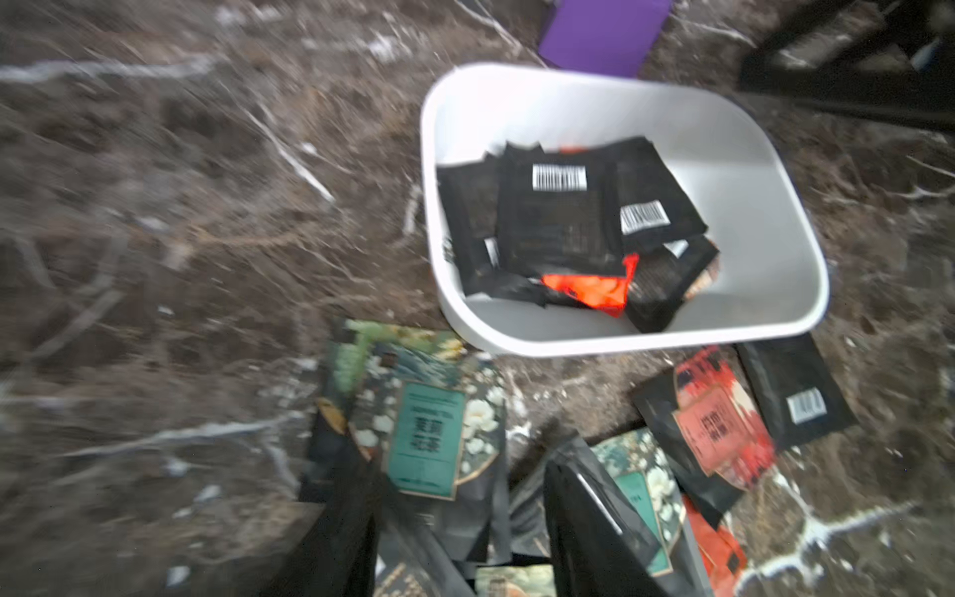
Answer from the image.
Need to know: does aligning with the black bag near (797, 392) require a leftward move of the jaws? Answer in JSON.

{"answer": false}

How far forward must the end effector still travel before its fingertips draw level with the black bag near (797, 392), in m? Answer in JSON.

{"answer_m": 0.127}

